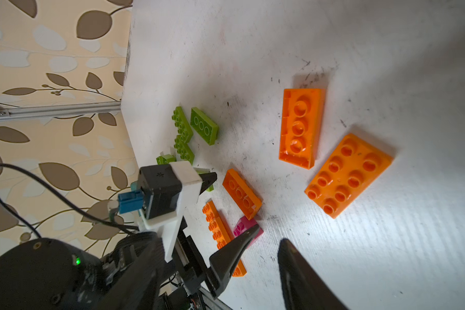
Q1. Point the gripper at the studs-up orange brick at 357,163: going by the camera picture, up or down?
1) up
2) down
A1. 1)

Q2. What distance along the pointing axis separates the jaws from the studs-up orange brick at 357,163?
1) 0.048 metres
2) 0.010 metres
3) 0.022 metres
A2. 1)

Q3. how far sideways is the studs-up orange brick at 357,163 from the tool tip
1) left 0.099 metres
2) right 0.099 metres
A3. 2)

